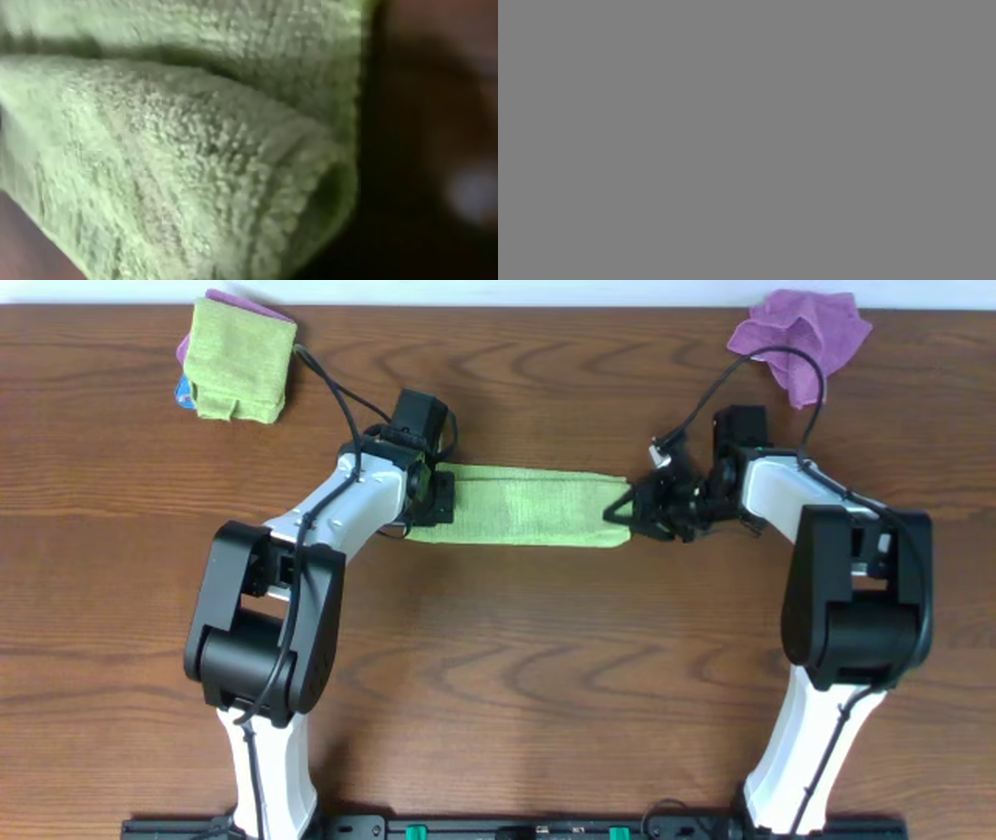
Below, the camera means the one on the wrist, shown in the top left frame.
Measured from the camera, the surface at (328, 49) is 6.7 centimetres away.
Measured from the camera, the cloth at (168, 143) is 8.0 centimetres away.
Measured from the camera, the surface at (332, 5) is 6.4 centimetres away.
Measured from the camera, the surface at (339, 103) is 6.8 centimetres away.
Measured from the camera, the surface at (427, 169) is 6.2 centimetres away.
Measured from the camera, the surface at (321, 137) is 6.6 centimetres away.
